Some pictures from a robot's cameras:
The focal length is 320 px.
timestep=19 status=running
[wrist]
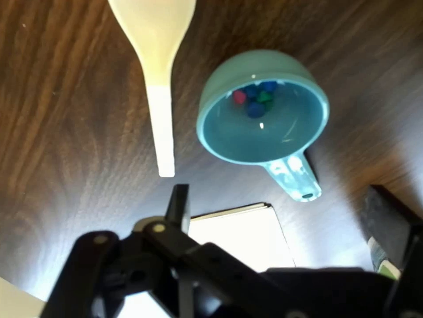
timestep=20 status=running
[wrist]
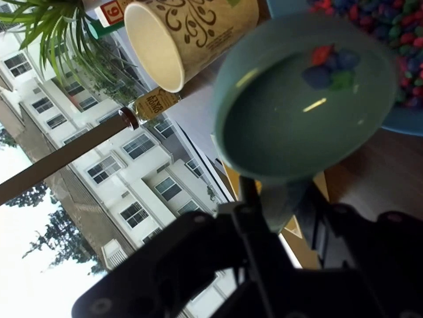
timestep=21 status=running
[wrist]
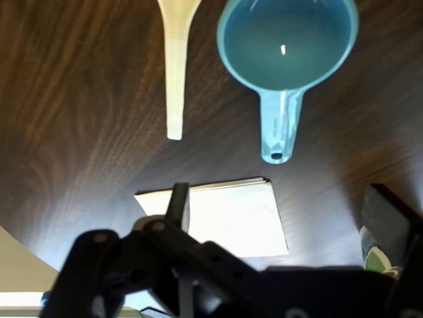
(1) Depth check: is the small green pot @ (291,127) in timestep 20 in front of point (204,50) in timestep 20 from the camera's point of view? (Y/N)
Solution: Y
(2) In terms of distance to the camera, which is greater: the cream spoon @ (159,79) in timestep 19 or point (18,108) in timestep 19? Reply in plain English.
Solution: Depth comparison of the cream spoon @ (159,79) in timestep 19 and point (18,108) in timestep 19: the farther is point (18,108) in timestep 19.
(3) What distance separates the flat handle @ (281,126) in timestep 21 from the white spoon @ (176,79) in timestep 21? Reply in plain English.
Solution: The straight-line distance between the flat handle @ (281,126) in timestep 21 and the white spoon @ (176,79) in timestep 21 is 71 millimeters.
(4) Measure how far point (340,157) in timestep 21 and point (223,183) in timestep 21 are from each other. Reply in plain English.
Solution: Point (340,157) in timestep 21 and point (223,183) in timestep 21 sit about 96 millimeters from each other.
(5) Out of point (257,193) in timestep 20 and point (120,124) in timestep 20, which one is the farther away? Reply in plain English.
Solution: Measured from the camera, the farther of point (257,193) in timestep 20 and point (120,124) in timestep 20 is point (120,124) in timestep 20.
